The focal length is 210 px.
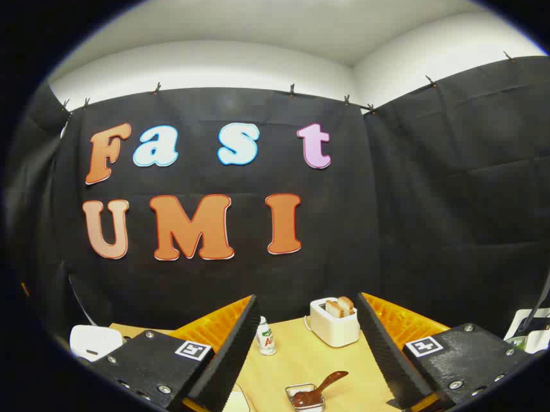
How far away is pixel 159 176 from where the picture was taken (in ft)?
2.674

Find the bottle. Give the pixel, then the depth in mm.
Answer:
(266, 337), 548 mm

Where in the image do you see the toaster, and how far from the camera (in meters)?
(334,321), 0.546 meters

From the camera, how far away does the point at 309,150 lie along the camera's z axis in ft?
3.327

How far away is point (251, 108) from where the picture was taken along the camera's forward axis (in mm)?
955

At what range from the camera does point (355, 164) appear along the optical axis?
3.603ft

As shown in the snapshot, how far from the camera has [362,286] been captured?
103.7cm

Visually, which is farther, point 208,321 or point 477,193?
point 477,193

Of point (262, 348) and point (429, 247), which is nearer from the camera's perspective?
point (262, 348)

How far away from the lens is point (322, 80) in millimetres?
1489

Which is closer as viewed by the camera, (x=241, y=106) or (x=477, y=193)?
(x=477, y=193)

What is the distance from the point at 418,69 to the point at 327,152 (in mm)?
1188

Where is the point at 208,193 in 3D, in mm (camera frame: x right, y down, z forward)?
(-295, -60, 870)

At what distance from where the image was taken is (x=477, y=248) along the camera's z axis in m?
0.535

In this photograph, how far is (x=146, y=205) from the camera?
79.1cm

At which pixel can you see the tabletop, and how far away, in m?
[291, 356], 0.537 m

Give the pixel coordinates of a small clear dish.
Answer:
(310, 411)

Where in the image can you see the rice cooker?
(95, 341)

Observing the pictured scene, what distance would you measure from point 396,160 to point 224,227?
3.283 ft

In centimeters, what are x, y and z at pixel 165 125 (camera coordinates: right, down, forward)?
(-54.9, -43.9, 83.2)

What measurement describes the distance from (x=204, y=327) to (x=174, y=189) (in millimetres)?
854

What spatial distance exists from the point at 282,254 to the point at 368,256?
0.520 meters
